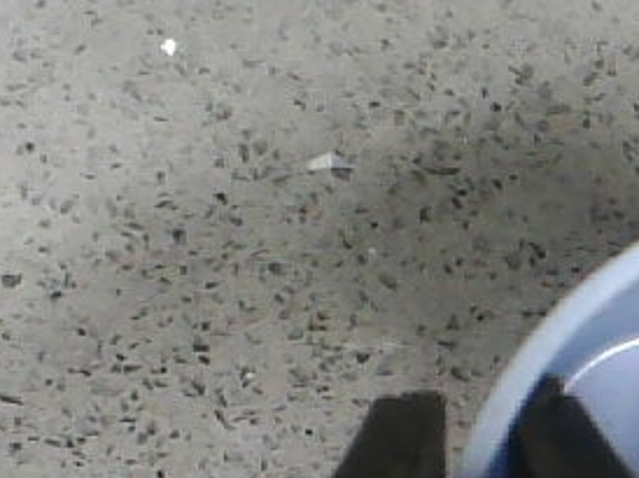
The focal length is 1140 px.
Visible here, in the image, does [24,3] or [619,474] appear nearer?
[619,474]

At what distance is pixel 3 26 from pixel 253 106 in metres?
0.05

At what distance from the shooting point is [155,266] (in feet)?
0.72

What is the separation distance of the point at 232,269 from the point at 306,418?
0.102ft

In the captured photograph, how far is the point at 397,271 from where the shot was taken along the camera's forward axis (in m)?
0.21

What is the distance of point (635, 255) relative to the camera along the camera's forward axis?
0.11 m

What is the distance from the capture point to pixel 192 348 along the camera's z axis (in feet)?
0.71

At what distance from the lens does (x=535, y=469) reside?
0.328 ft

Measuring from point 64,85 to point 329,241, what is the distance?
58mm

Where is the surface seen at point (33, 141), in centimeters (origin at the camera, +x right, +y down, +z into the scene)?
(-5.3, -1.9, 22.4)

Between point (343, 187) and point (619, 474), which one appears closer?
point (619, 474)

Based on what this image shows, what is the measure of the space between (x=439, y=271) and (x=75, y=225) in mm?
68

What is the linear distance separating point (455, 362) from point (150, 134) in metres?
0.07

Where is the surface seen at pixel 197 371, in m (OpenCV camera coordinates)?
(-0.022, 0.025, 0.217)

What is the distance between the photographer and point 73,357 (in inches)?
8.67

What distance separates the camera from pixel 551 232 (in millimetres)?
212

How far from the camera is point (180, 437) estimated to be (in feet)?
0.71

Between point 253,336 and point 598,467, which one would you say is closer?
point 598,467

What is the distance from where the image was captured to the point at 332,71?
0.22 m

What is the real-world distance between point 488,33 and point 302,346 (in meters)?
0.07

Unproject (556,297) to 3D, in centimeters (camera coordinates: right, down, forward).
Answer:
(4.4, 1.1, 21.0)
